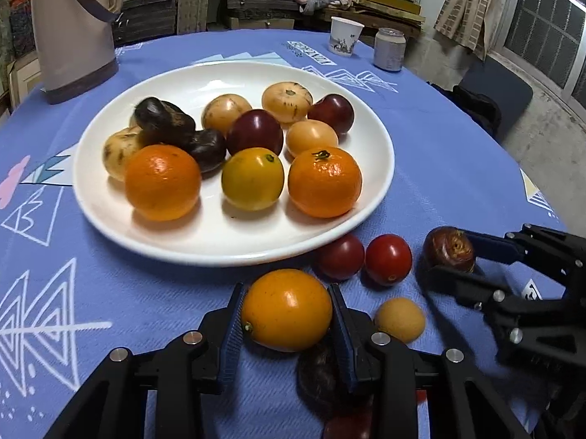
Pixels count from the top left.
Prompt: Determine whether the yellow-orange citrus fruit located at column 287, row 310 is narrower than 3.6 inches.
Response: Yes.

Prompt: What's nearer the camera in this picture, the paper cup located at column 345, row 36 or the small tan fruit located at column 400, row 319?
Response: The small tan fruit.

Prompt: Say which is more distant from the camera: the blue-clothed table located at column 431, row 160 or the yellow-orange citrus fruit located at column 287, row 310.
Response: The blue-clothed table.

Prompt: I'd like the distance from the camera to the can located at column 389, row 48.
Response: 39.0 centimetres.

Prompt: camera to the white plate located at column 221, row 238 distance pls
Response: 14.5 centimetres.

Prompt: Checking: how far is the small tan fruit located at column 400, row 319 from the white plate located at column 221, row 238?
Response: 10.9 centimetres.

